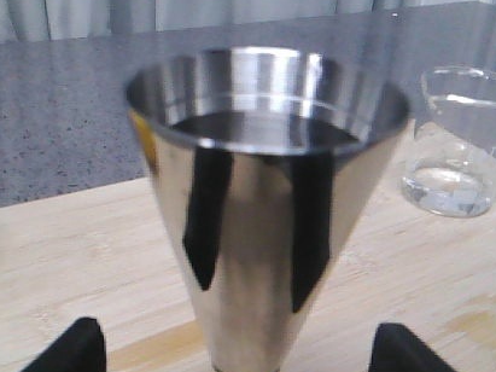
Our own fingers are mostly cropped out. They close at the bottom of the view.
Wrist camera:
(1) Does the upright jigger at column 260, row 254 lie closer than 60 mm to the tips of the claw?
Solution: yes
